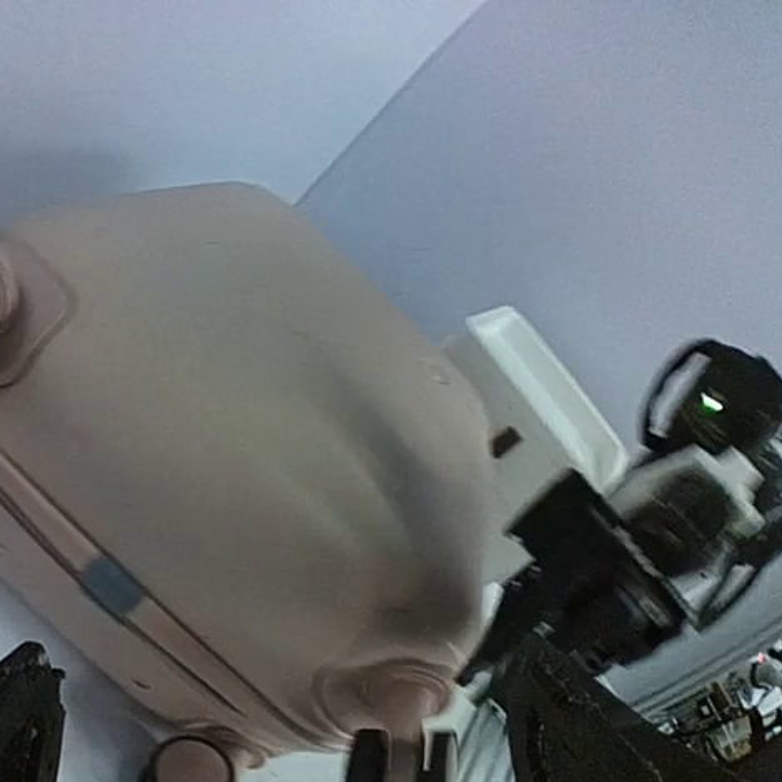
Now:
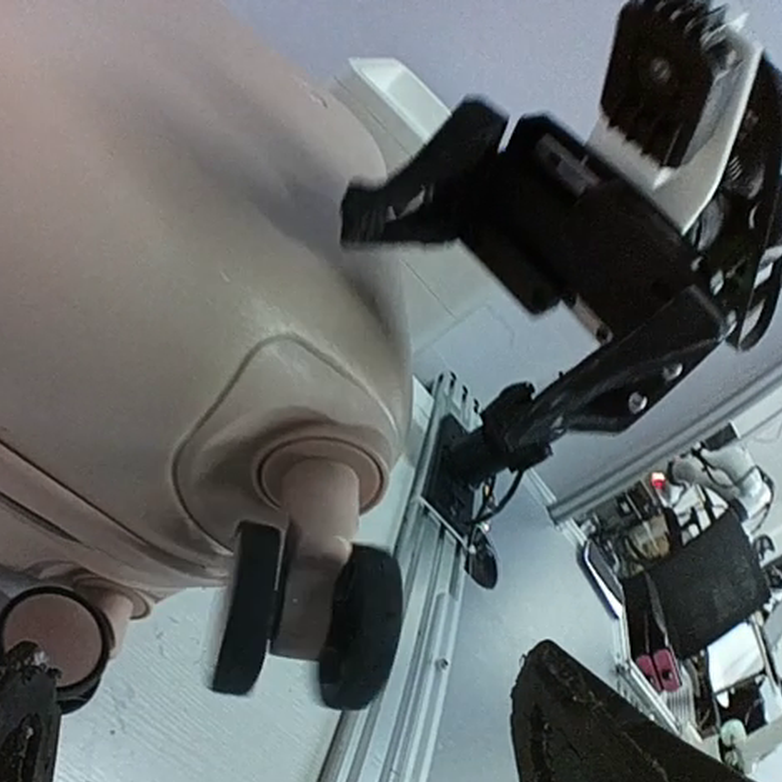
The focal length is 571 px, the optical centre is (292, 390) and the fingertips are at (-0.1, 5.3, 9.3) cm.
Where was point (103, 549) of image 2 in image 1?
[255, 719]
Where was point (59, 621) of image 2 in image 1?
[197, 762]
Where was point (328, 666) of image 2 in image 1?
out of view
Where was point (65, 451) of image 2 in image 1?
[251, 659]
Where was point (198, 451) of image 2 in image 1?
[333, 669]
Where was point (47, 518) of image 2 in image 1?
[221, 694]
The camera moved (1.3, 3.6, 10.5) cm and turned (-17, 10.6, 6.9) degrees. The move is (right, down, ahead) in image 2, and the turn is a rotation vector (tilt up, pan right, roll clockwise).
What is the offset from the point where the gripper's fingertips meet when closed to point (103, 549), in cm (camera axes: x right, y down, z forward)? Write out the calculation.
Same point in image 1: (255, 719)
Lens distortion: too large to triangulate
Depth by eye ≈ 20.9 cm
Right of the camera ≈ -7.4 cm
Down from the camera ≈ 6.2 cm
Offset = (right, down, depth) − fingertips = (-7.4, 6.2, 20.9) − (-0.1, 5.3, 9.3) = (-7.3, 0.9, 11.6) cm
Is that point where the fingertips would close? no
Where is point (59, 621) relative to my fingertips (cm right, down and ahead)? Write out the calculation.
Same point in image 1: (197, 762)
Lens distortion: too large to triangulate
Depth by eye ≈ 23.1 cm
Right of the camera ≈ -10.7 cm
Down from the camera ≈ 10.5 cm
Offset = (right, down, depth) − fingertips = (-10.7, 10.5, 23.1) − (-0.1, 5.3, 9.3) = (-10.6, 5.2, 13.8) cm
Is that point where the fingertips would close? no
